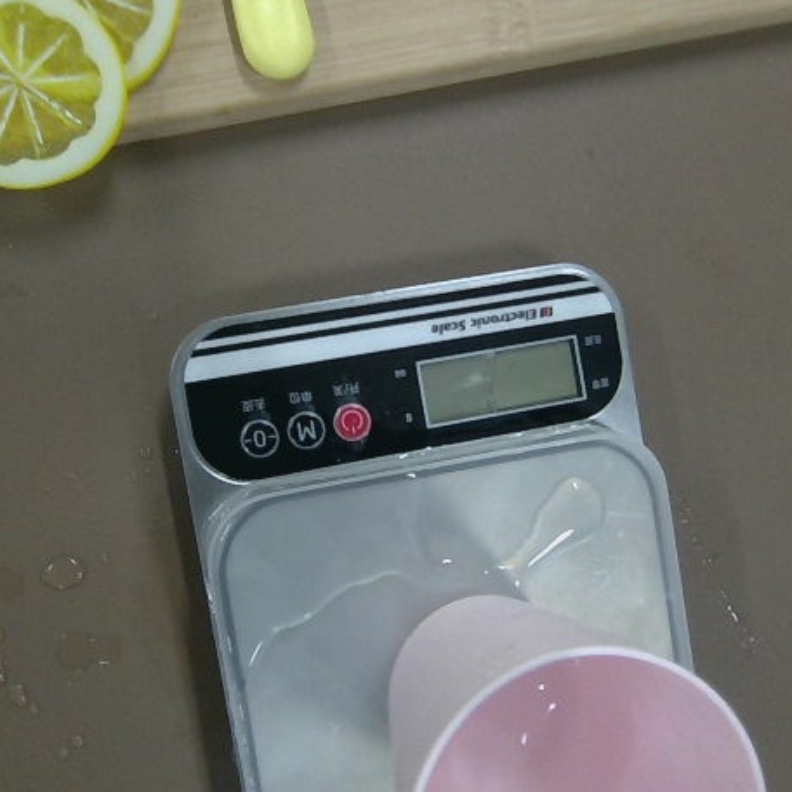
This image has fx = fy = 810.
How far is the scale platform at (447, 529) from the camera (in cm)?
24.6
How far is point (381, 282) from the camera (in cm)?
27.5
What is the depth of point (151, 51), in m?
0.240
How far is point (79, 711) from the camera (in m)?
0.260
